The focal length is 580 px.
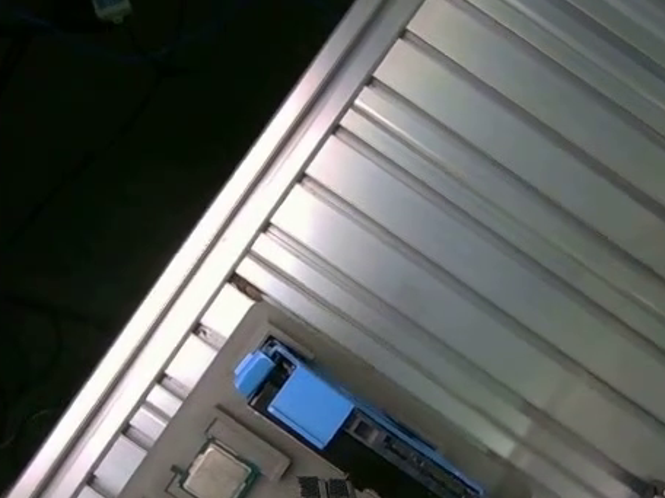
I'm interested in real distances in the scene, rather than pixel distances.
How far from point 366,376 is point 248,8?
1.084 meters

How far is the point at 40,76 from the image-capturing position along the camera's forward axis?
1.191m

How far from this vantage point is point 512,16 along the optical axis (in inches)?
16.14

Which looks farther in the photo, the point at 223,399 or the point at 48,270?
the point at 48,270

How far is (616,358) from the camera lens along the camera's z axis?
392 mm

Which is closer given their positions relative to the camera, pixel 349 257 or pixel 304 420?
pixel 304 420

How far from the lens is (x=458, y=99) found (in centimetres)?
40.0

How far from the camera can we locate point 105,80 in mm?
1206

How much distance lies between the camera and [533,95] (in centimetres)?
40.6

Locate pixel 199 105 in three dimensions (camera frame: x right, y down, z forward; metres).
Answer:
(-0.284, -0.304, 1.221)

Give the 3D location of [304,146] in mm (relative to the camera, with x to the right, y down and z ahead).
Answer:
(-19, -67, 386)

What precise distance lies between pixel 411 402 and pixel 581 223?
16.4 centimetres

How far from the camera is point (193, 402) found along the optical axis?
355mm

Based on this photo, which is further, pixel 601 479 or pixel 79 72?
pixel 79 72

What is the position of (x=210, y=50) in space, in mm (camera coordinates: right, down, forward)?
(-261, -424, 1236)

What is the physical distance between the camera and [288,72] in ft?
4.093

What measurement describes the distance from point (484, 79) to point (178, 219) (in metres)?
0.897

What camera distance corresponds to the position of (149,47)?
1223 mm

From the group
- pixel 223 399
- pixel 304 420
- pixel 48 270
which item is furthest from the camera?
pixel 48 270

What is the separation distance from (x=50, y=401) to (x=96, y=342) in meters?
0.156

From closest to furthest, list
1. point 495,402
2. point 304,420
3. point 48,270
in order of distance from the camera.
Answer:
1. point 304,420
2. point 495,402
3. point 48,270

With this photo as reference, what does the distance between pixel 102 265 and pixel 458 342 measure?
3.170 ft

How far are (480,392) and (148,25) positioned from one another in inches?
44.64
